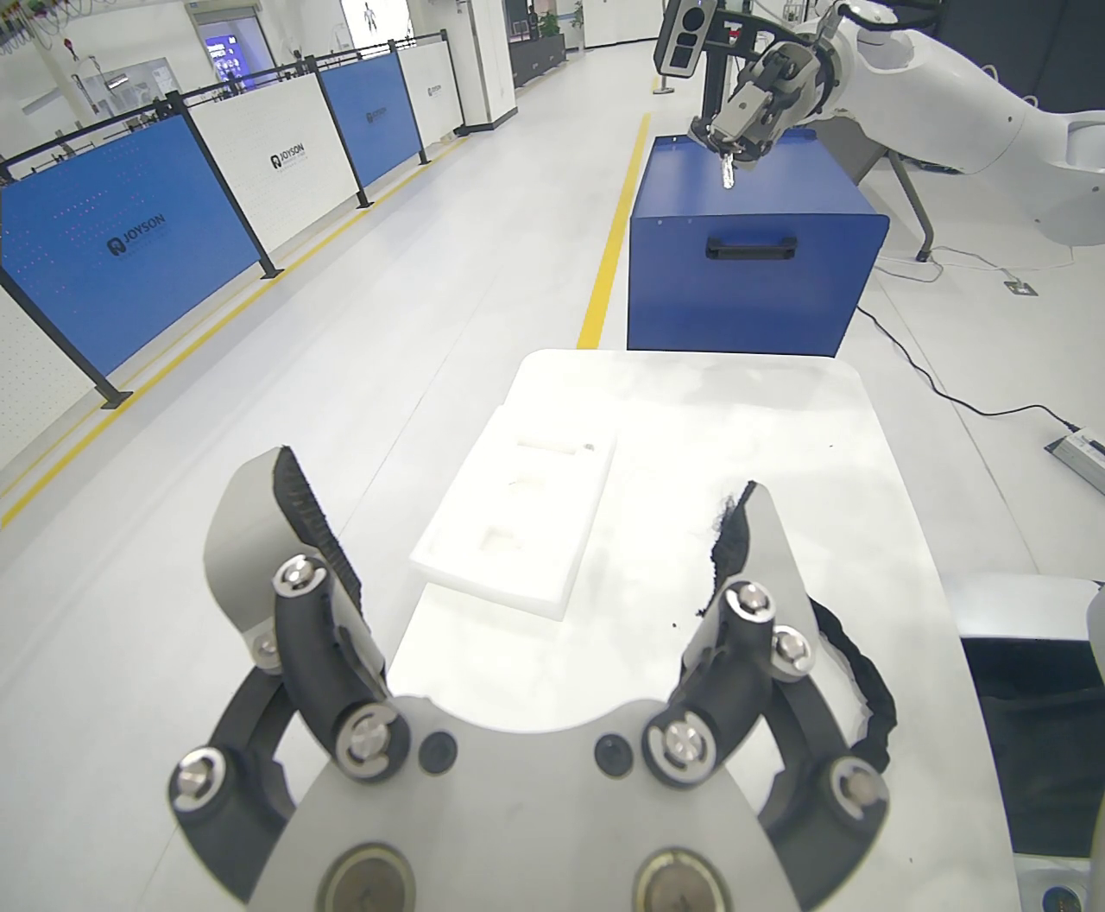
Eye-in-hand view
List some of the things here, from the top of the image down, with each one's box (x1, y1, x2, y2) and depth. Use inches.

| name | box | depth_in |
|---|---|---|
| white partition panel | [399, 41, 463, 147] | 176.7 |
| blue partition panel | [321, 54, 420, 187] | 148.3 |
| white partition panel | [192, 75, 357, 251] | 116.0 |
| blue partition panel | [0, 117, 257, 375] | 81.7 |
| blue metal cabinet | [627, 130, 889, 356] | 26.9 |
| white foam tray | [411, 406, 616, 620] | 21.0 |

